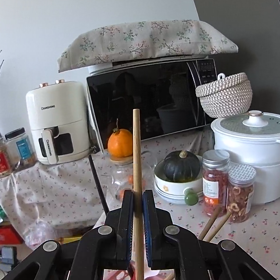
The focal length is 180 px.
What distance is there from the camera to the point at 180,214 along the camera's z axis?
39.2 cm

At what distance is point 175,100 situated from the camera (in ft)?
1.923

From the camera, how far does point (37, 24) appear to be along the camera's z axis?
671 millimetres

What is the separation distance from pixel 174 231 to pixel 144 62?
540 millimetres

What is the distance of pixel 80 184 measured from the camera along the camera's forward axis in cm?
61.7

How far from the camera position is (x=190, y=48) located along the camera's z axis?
1.685 feet

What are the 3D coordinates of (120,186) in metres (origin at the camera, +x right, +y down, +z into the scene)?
(-0.054, 0.126, 0.477)

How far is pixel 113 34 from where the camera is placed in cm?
47.2

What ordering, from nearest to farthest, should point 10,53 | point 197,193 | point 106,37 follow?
point 197,193
point 106,37
point 10,53

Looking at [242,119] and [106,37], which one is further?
[106,37]

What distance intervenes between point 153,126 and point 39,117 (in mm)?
403

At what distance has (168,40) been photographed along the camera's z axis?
0.507m

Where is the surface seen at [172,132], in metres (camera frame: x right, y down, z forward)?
(0.114, -0.025, 0.612)

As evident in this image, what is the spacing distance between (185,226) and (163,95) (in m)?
0.402

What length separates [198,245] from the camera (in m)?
0.062

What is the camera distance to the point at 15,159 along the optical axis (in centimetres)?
58.7

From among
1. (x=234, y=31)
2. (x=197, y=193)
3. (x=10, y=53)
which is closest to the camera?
(x=197, y=193)

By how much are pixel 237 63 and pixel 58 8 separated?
91.3 centimetres

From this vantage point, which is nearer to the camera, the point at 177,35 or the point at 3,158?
the point at 177,35

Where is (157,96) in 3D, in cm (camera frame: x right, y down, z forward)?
(5.6, -14.1, 57.0)

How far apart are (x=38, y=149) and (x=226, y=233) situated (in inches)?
25.80

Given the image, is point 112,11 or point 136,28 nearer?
point 136,28

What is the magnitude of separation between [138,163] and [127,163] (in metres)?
0.331
